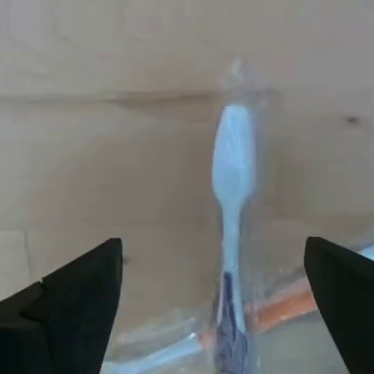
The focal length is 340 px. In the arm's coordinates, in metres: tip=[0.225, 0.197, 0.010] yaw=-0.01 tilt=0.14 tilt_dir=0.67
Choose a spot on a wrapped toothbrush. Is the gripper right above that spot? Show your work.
Wrapped toothbrush: pixel (231, 197)
Where the gripper would land: (205, 233)
Offset right in the picture ≈ 0.009 m
Offset up in the picture ≈ 0.013 m
Picture right, in the arm's axes = (cos(yaw), sin(yaw)) = (cos(-0.01), sin(-0.01)) = (1.000, -0.010)
Picture up, in the arm's axes = (-sin(yaw), cos(yaw)) = (0.010, 1.000)
Move = offset right × picture right + offset up × picture up = 0.009 × (1.000, -0.010) + 0.013 × (0.010, 1.000) = (0.009, 0.013) m
Goal = tip + move = (0.225, 0.197) + (0.009, 0.013) = (0.234, 0.210) m
Distance to move = √(0.009² + 0.013²) = 0.016 m
Lined up (within 0.02 m)? 0.016 < 0.02, so yes
